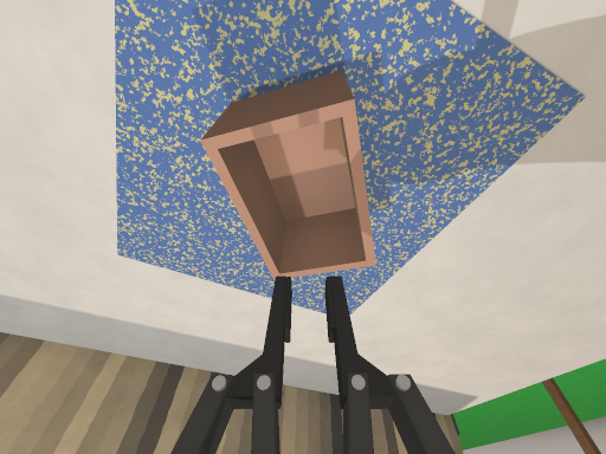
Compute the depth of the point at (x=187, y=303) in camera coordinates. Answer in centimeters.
~38.3 cm
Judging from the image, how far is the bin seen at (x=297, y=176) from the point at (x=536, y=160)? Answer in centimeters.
~20.6 cm
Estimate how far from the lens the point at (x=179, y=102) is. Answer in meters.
~0.202 m
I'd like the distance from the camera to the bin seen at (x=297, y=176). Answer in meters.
~0.238 m
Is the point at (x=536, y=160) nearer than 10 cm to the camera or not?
No
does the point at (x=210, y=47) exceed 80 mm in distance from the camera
Yes
